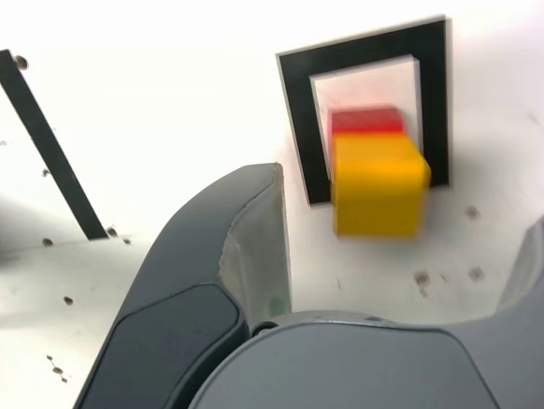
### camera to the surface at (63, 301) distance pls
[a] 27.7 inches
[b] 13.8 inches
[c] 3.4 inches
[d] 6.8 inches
[b] 13.8 inches

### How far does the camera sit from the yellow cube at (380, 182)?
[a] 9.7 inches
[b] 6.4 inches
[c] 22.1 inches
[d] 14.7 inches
[b] 6.4 inches

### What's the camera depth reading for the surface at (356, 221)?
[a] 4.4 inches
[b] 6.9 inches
[b] 6.9 inches

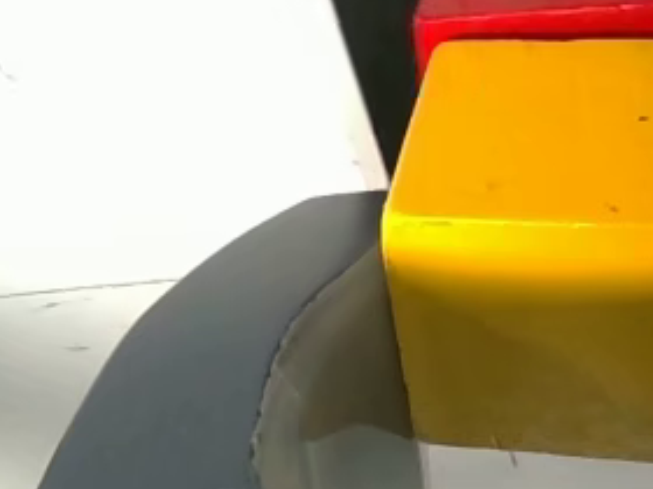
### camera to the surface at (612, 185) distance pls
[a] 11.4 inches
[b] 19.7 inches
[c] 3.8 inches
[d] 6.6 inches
[c] 3.8 inches

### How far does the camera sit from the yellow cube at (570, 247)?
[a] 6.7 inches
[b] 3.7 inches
[b] 3.7 inches

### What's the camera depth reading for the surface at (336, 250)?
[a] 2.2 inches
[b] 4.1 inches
[b] 4.1 inches

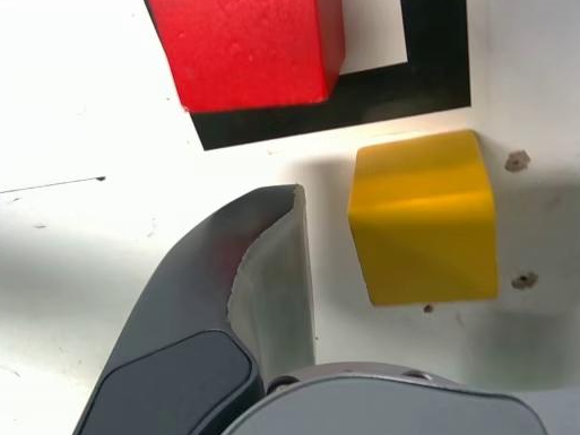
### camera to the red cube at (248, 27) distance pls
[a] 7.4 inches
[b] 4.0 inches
[b] 4.0 inches

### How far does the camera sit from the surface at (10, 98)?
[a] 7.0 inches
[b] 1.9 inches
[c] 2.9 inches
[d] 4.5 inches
[a] 7.0 inches

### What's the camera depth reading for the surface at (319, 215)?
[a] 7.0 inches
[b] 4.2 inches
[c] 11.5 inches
[a] 7.0 inches

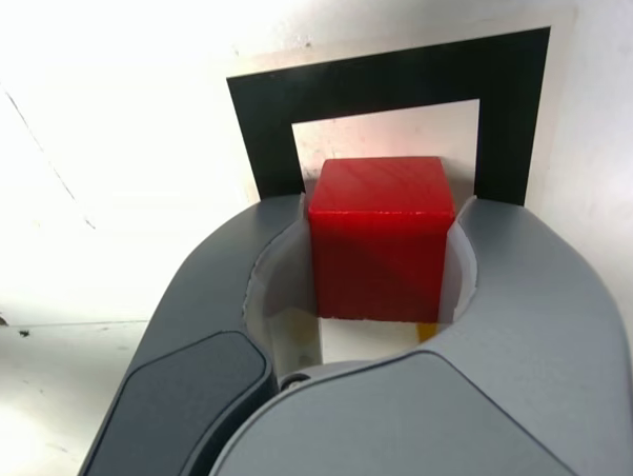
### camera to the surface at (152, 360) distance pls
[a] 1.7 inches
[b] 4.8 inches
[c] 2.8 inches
[c] 2.8 inches

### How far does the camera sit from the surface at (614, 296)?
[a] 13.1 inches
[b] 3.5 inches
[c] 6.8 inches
[c] 6.8 inches

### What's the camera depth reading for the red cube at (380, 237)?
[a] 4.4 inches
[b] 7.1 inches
[a] 4.4 inches

